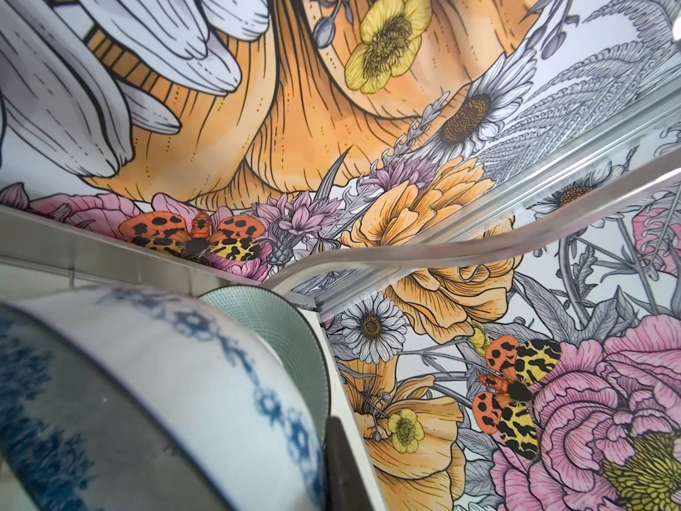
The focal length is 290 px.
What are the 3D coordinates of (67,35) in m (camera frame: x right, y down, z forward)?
(-0.133, -0.100, 0.131)

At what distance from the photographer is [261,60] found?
181 millimetres

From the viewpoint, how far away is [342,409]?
40.8cm

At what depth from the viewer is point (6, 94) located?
0.445 ft

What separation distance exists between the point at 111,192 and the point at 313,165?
0.551 feet

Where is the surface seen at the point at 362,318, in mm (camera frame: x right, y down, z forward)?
(40, 115, 553)

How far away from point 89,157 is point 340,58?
0.593 ft

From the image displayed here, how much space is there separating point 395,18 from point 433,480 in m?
0.541

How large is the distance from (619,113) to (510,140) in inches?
7.20

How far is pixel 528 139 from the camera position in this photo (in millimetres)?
409

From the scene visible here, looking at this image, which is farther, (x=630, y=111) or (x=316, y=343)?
(x=630, y=111)

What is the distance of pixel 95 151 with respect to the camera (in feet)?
0.578

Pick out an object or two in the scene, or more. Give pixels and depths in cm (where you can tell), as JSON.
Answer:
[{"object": "mint bowl", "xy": [277, 328], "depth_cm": 15.2}, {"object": "blue-and-white bowl", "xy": [193, 367]}]

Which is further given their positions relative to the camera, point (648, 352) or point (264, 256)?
point (648, 352)

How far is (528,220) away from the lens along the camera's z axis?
0.486 m

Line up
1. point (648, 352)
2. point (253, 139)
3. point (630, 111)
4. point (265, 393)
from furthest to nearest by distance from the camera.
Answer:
point (630, 111) > point (648, 352) > point (253, 139) > point (265, 393)

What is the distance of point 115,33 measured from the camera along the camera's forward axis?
13.9 cm

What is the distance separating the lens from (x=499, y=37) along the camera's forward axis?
25.3 centimetres
